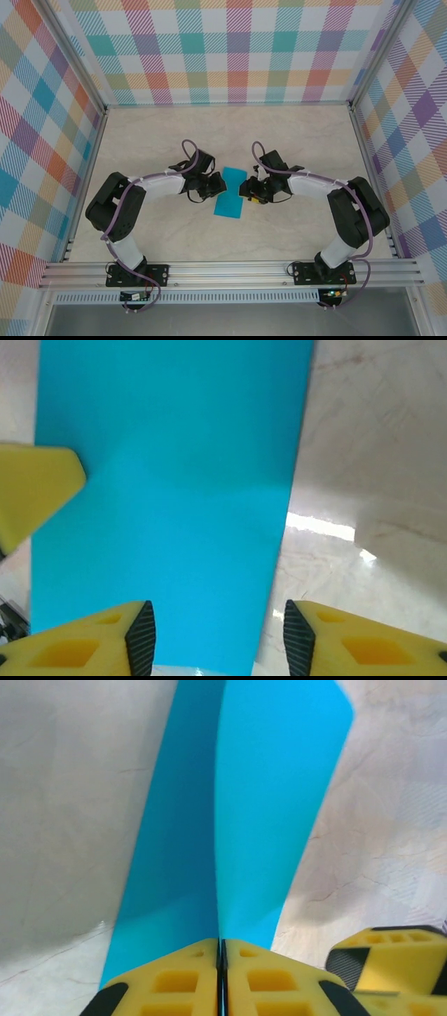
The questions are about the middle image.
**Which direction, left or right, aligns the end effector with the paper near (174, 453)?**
left

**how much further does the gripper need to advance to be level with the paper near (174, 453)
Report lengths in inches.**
~2 inches

